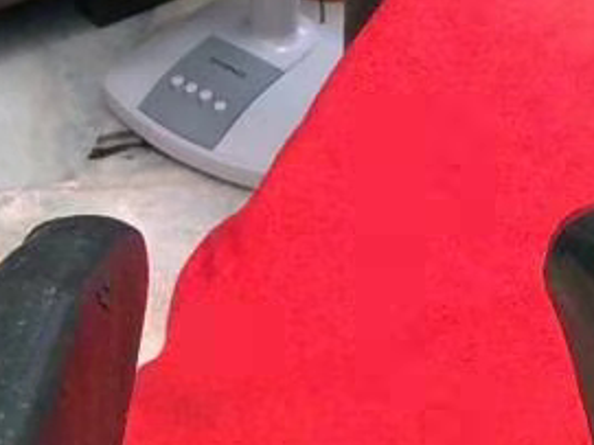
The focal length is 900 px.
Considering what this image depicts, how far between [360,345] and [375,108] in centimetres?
10.1

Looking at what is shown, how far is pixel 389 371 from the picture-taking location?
36.3 cm

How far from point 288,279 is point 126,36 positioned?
2.255ft

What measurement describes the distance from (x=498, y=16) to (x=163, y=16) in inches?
29.33

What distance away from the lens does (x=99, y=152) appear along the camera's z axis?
2.914 ft

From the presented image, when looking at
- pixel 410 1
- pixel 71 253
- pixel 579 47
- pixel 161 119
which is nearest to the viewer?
pixel 71 253

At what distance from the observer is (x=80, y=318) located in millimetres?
77

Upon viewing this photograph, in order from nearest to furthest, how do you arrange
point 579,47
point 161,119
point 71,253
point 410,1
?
point 71,253 → point 579,47 → point 410,1 → point 161,119

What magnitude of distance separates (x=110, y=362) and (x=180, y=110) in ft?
2.592

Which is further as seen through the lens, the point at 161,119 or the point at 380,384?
the point at 161,119

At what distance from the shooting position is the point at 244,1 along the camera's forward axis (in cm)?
94.8

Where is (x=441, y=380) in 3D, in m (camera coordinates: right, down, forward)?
(0.056, 0.062, 0.349)

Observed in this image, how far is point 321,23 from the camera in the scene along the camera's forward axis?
3.078ft

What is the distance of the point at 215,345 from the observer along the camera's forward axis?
1.380 ft

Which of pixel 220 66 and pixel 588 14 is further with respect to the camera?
pixel 220 66

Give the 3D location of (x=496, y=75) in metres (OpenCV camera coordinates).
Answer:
(0.079, -0.058, 0.350)

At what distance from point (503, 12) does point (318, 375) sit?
17.0cm

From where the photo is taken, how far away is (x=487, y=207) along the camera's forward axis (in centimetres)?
34.6

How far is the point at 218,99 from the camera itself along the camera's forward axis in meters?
0.868

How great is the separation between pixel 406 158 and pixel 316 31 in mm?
592

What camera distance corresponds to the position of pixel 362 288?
14.73 inches

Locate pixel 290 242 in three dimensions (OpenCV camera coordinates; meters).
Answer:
(-0.003, 0.009, 0.400)

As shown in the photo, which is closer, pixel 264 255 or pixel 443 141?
pixel 443 141
